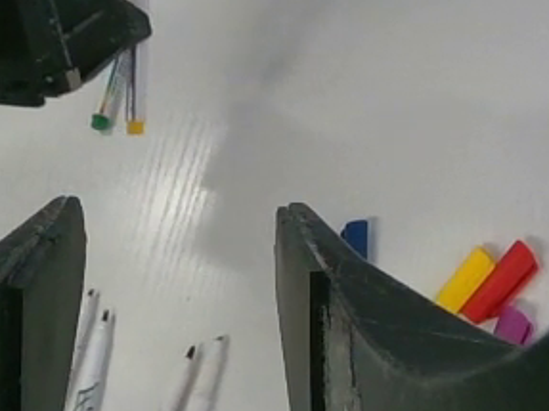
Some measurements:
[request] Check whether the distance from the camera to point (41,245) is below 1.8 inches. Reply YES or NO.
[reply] NO
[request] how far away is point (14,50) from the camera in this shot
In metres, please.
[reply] 0.293 metres
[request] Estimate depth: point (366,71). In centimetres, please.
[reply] 40.9 centimetres
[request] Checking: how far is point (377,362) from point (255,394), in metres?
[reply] 0.314 metres
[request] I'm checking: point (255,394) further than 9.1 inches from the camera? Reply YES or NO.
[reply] YES
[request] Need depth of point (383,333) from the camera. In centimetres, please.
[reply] 8.4 centimetres
